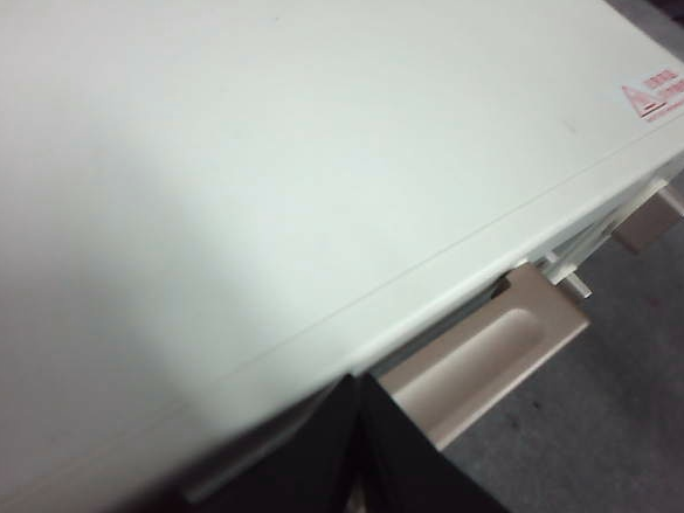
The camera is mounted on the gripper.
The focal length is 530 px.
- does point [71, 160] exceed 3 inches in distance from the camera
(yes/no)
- Yes.
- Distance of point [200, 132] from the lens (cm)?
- ~15.0 centimetres.
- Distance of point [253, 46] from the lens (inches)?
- ~6.8 inches.
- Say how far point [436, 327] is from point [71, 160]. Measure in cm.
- ~10.5 centimetres.
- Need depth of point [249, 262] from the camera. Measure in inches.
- ~5.2 inches.
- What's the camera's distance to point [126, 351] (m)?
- ~0.115 metres.
